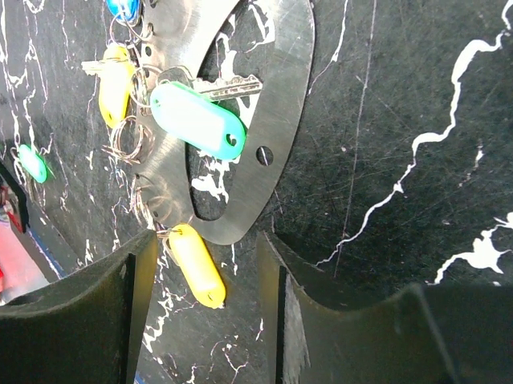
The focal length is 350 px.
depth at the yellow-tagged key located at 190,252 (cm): 18.6
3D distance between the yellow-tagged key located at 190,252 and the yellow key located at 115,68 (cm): 10.3
